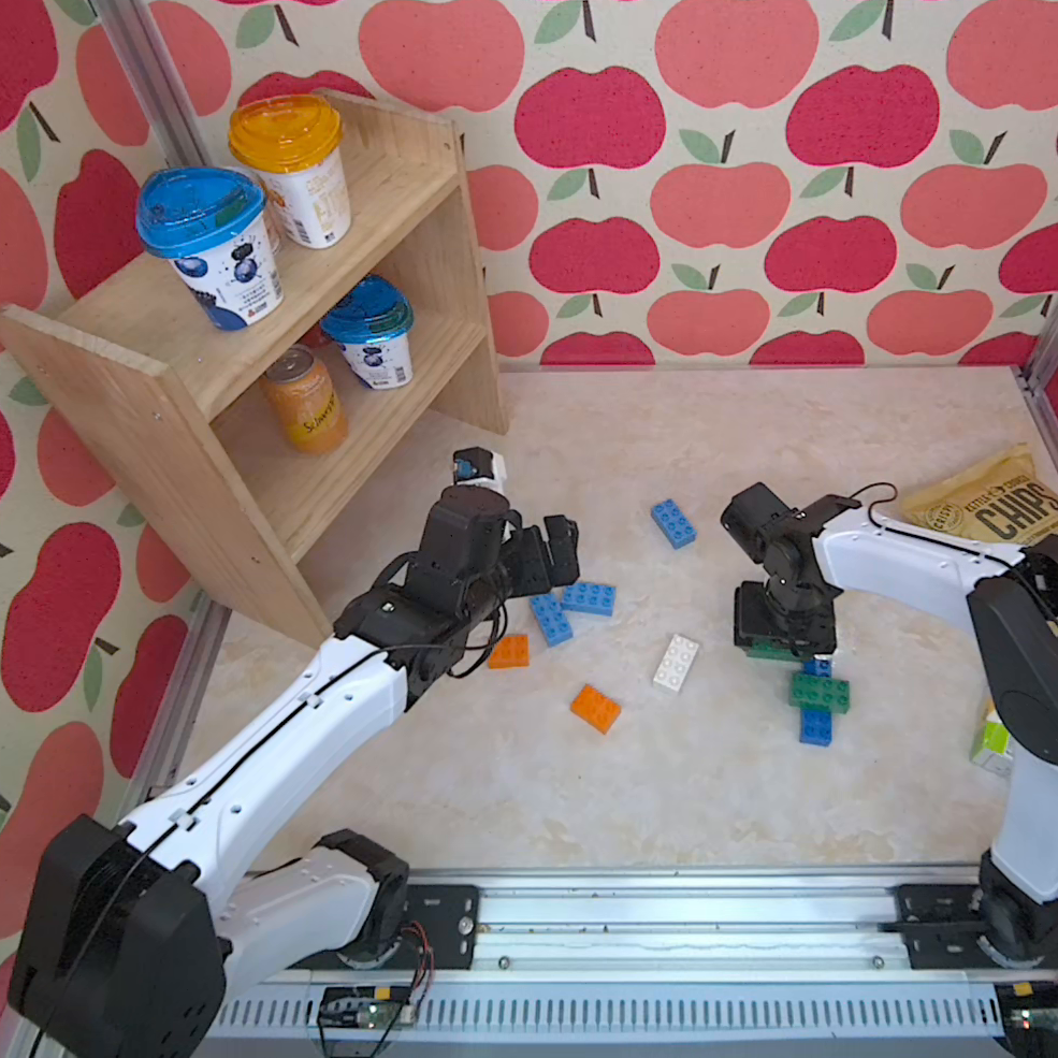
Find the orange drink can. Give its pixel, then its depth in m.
(307, 404), 0.799 m
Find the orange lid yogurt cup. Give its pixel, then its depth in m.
(291, 138), 0.663 m
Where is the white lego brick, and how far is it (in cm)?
(674, 671), 90.4 cm
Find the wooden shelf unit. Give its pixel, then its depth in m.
(271, 452), 0.858 m
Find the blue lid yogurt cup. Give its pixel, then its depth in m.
(219, 237), 0.597 m
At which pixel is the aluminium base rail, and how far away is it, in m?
(781, 955), 0.743 m
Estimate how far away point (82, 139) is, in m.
0.801
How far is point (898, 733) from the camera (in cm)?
87.8
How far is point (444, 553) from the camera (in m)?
0.616
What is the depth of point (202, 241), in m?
0.589
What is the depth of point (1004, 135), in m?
0.986
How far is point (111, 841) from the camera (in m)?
0.419
